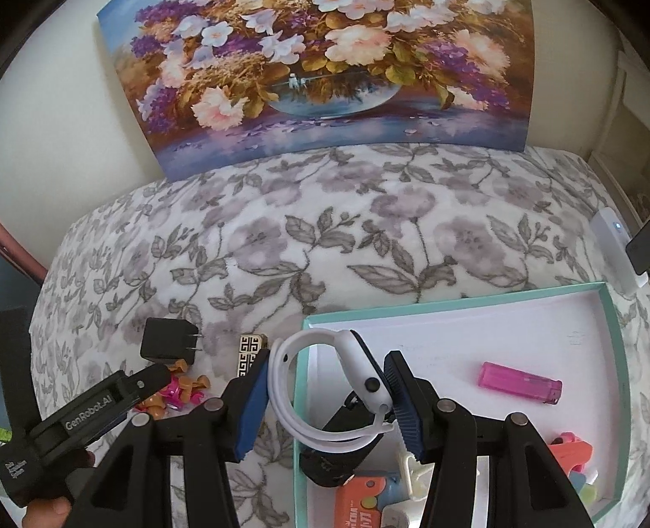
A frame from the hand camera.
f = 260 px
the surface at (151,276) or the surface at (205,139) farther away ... surface at (205,139)
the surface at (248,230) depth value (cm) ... 27.9
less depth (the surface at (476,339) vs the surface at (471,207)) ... surface at (476,339)
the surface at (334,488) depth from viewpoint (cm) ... 13.3
